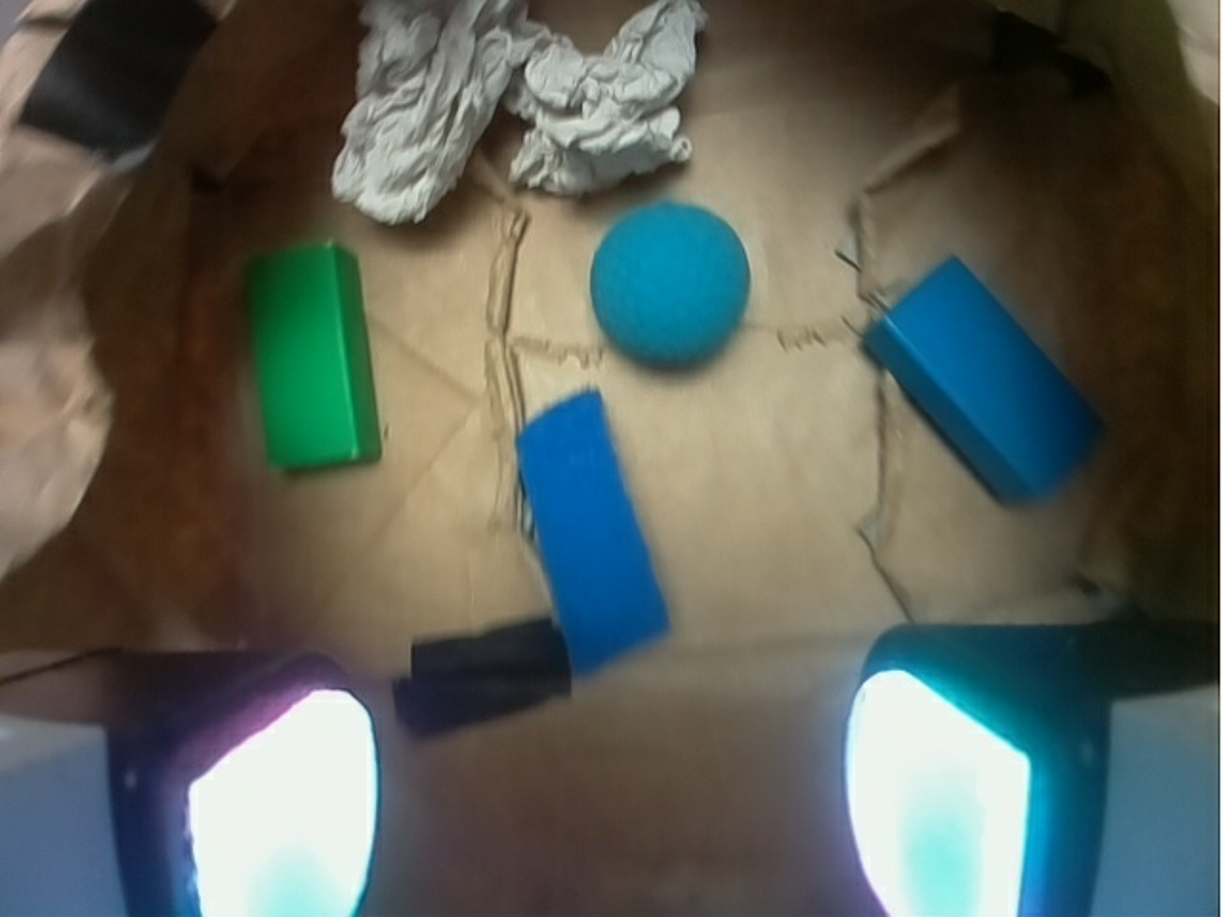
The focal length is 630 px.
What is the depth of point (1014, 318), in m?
0.167
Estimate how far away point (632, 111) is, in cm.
15.8
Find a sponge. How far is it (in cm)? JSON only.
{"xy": [592, 530], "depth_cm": 16.3}
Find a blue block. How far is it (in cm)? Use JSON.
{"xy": [980, 377], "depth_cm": 15.7}
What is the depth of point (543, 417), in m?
0.167
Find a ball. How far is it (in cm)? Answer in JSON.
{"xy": [667, 283], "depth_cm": 15.3}
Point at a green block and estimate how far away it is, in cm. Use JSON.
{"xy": [312, 354], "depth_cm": 18.1}
